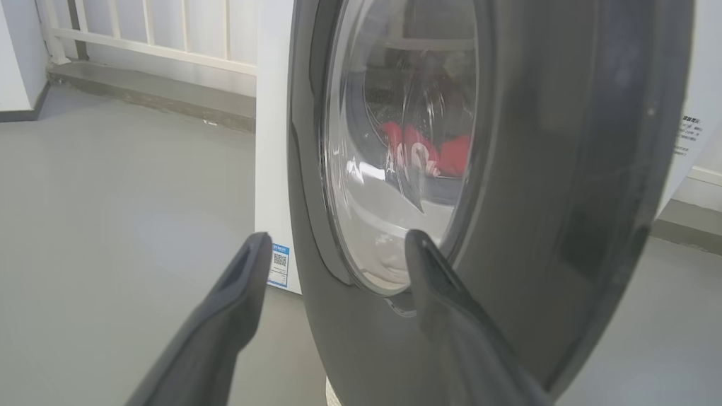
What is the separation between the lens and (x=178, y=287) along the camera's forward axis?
2.330 feet

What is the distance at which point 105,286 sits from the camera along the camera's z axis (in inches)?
26.67

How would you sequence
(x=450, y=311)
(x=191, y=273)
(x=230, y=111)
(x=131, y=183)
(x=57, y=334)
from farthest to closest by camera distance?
(x=230, y=111)
(x=131, y=183)
(x=191, y=273)
(x=57, y=334)
(x=450, y=311)

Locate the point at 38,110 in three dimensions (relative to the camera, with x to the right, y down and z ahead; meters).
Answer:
(-1.388, -0.401, 1.351)

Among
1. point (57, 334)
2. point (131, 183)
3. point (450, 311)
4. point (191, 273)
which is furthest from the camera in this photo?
point (131, 183)

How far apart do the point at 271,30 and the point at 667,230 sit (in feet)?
5.030

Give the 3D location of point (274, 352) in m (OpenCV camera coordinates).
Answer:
(-0.161, 0.281, 0.624)

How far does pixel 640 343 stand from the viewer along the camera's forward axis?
0.814m

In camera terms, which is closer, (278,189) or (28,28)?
(278,189)

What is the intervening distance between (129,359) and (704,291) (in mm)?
1532

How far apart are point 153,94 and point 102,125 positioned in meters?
0.246

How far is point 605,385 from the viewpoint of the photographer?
27.40 inches

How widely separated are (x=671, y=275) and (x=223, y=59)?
1.784 m

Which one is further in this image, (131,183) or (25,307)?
(131,183)

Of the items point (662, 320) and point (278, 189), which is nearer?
point (278, 189)

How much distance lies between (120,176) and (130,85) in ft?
2.202

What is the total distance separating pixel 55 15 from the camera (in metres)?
1.402

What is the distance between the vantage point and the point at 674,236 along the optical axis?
129.8 centimetres

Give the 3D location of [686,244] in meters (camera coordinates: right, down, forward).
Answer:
(1.208, 0.153, 1.296)

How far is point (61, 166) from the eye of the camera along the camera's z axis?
1.033 meters

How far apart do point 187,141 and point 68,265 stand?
2.359 feet

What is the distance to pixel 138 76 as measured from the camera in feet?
5.071

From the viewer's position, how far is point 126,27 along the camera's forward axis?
4.642 feet
